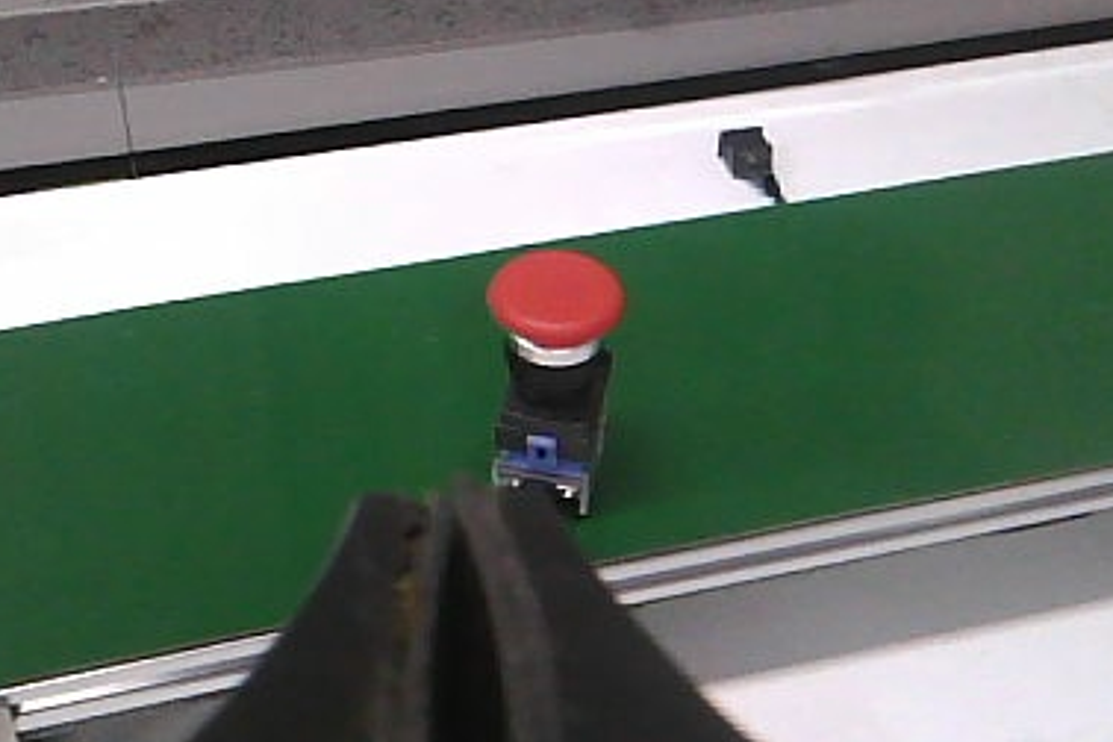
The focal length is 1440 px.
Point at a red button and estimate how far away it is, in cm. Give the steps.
Pixel: (560, 298)
Edges: (487, 300), (625, 300)
Size in pixels = 625 - 487 = 138 px
True size ≈ 3.9 cm
Depth = focal length × true size / size in pixels = 1440 × 3.9 / 138 = 40.7 cm
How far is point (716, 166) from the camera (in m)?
0.691
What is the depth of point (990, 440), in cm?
45.6
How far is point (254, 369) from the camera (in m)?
0.487
